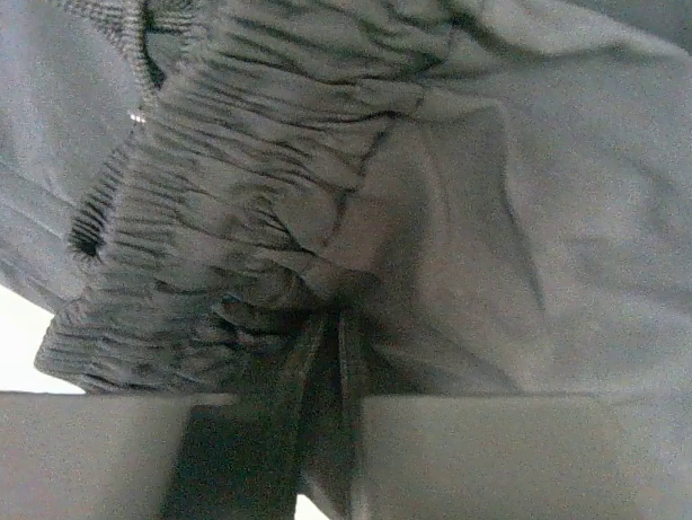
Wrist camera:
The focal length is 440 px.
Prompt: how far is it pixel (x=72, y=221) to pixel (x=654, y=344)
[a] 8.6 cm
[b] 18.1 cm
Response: b

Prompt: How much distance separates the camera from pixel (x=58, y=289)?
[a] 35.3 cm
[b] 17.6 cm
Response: b

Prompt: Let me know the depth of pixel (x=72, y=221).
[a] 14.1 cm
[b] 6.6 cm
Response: a

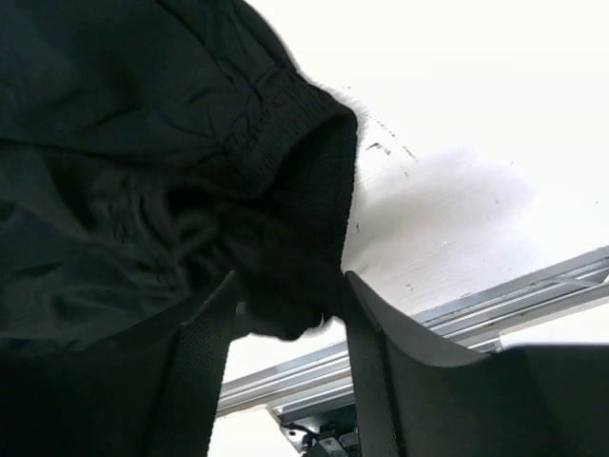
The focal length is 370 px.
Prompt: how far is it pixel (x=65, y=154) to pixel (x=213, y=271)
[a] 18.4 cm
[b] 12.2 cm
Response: b

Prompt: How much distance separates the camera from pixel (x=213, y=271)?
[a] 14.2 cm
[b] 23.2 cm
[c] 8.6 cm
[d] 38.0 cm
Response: b

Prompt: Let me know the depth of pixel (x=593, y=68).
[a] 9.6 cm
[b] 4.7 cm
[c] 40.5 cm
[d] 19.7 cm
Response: d

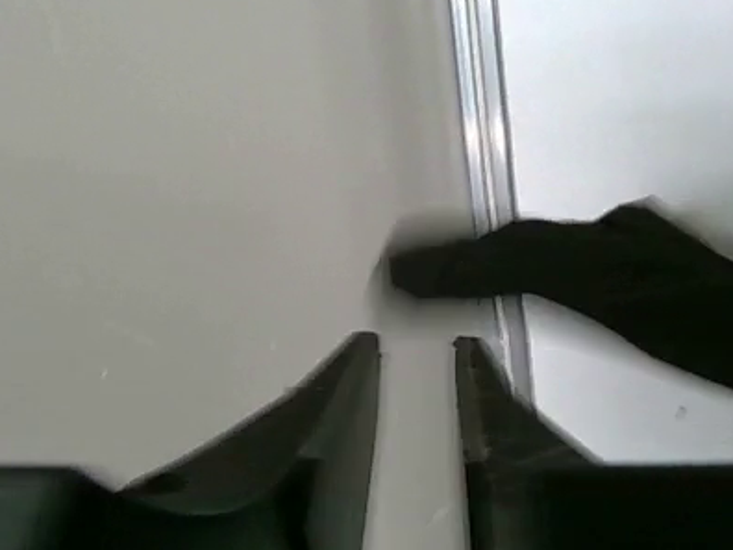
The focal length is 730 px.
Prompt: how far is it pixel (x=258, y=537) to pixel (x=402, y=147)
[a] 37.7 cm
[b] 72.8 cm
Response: a

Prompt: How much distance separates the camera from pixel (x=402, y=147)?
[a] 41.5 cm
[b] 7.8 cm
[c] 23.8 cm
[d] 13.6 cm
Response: a

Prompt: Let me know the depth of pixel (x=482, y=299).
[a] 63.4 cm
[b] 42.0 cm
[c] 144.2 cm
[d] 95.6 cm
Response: b

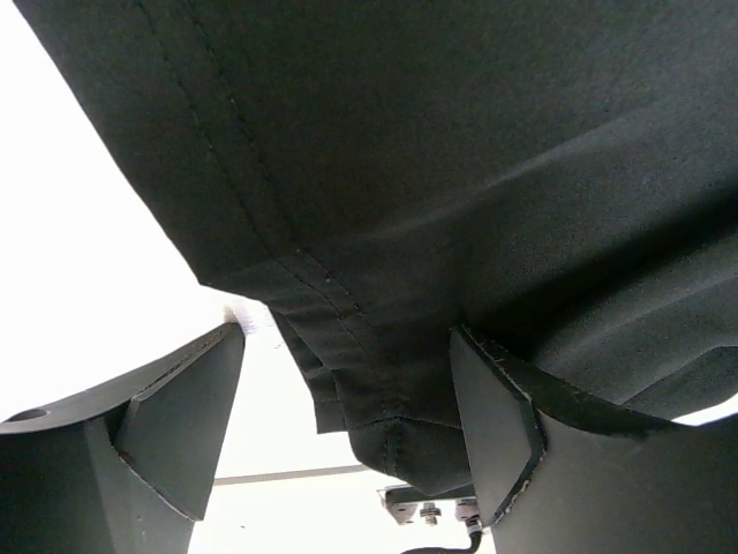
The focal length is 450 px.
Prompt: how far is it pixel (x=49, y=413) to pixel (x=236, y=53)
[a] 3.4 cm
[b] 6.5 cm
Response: b

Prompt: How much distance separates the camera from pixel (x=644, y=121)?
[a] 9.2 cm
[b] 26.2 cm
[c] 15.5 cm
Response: a

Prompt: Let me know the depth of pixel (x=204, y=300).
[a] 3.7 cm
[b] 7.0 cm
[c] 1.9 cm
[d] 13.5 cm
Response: d

